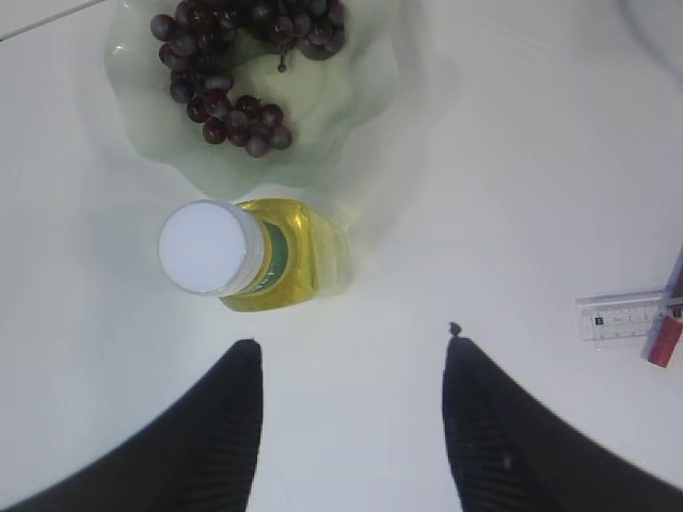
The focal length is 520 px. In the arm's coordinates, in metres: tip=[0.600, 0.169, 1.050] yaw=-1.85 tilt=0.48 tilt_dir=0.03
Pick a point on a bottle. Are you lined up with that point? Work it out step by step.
Bottle: at (261, 255)
Spot straight below the gripper: (405, 314)
Error right in the image ≈ -0.055 m
Error up in the image ≈ 0.034 m
Image right, in the arm's axes = (cos(yaw), sin(yaw)) = (cos(-1.85), sin(-1.85)) = (-0.276, -0.961)
Image up, in the arm's axes = (-sin(yaw), cos(yaw)) = (0.961, -0.276)
Move = error right × image right + error up × image up = -0.055 × (-0.276, -0.961) + 0.034 × (0.961, -0.276) = (0.048, 0.043) m
Goal = tip + move = (0.600, 0.169) + (0.048, 0.043) = (0.648, 0.212) m
Distance to move = √(0.048² + 0.043²) = 0.064 m
Lined up (within 0.02 m)? 0.064 ≥ 0.02, so no
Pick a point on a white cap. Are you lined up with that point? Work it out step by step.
White cap: at (211, 244)
Spot straight below the gripper: (405, 314)
Error right in the image ≈ -0.070 m
Error up in the image ≈ 0.038 m
Image right, in the arm's axes = (cos(yaw), sin(yaw)) = (cos(-1.85), sin(-1.85)) = (-0.276, -0.961)
Image up, in the arm's axes = (-sin(yaw), cos(yaw)) = (0.961, -0.276)
Move = error right × image right + error up × image up = -0.070 × (-0.276, -0.961) + 0.038 × (0.961, -0.276) = (0.056, 0.057) m
Goal = tip + move = (0.600, 0.169) + (0.056, 0.057) = (0.656, 0.226) m
Distance to move = √(0.056² + 0.057²) = 0.080 m
Lined up (within 0.02 m)? 0.080 ≥ 0.02, so no
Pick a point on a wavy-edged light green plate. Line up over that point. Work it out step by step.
Wavy-edged light green plate: at (333, 95)
Spot straight below the gripper: (405, 314)
Error right in the image ≈ -0.057 m
Error up in the image ≈ 0.174 m
Image right, in the arm's axes = (cos(yaw), sin(yaw)) = (cos(-1.85), sin(-1.85)) = (-0.276, -0.961)
Image up, in the arm's axes = (-sin(yaw), cos(yaw)) = (0.961, -0.276)
Move = error right × image right + error up × image up = -0.057 × (-0.276, -0.961) + 0.174 × (0.961, -0.276) = (0.183, 0.007) m
Goal = tip + move = (0.600, 0.169) + (0.183, 0.007) = (0.783, 0.176) m
Distance to move = √(0.183² + 0.007²) = 0.183 m
Lined up before the move (within 0.02 m)? 0.183 ≥ 0.02, so no
